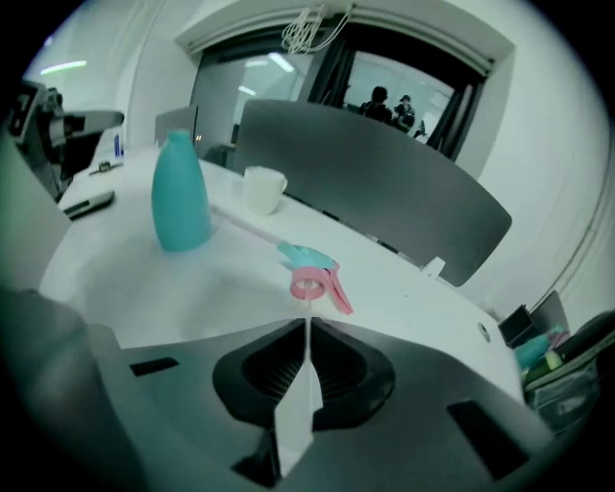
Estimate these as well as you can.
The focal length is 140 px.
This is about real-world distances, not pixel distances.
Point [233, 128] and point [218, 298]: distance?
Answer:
Approx. 198.5cm.
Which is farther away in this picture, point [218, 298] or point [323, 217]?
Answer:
Point [323, 217].
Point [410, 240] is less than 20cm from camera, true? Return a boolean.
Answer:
False
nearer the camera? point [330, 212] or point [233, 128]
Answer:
Point [330, 212].
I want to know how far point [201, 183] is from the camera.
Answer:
Approx. 14.7cm.
